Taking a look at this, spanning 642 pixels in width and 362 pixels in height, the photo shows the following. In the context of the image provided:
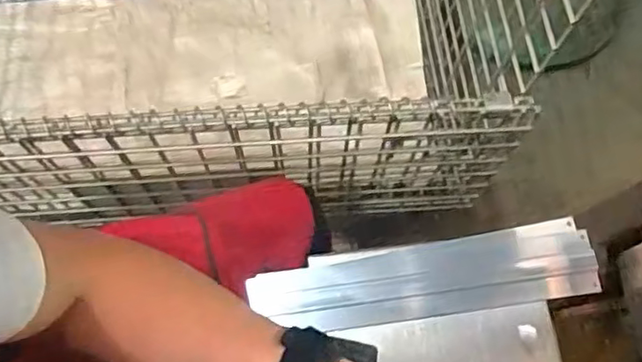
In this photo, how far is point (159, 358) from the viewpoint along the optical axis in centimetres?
36.4

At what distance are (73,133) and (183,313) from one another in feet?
1.369

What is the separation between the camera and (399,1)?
114.0 centimetres

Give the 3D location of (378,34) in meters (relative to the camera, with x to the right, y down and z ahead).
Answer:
(0.107, -0.271, 1.123)

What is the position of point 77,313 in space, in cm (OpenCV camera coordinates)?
(-14.7, 8.0, 36.4)

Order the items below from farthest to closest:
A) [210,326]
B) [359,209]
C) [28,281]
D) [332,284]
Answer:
[359,209], [332,284], [210,326], [28,281]

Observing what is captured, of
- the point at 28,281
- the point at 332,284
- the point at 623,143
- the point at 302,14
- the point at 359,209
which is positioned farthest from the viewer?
the point at 623,143

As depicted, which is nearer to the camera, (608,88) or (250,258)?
(250,258)

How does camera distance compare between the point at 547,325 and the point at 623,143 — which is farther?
the point at 623,143

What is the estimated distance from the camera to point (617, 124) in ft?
4.466

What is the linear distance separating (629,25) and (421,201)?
735 mm

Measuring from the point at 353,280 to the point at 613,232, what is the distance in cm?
30.9

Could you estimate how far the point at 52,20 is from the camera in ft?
3.648

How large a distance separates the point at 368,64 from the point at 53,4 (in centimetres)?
59.7

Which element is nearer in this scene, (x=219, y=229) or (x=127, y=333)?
(x=127, y=333)

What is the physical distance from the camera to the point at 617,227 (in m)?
0.669

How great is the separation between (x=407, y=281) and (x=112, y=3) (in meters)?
0.856

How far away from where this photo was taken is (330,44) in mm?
1104

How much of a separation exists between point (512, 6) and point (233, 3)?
0.576 metres

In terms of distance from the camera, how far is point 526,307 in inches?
23.19

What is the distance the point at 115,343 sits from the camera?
0.368 m

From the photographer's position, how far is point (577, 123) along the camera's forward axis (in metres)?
1.405

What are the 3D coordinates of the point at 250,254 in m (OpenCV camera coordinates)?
(-0.068, 0.071, 0.586)
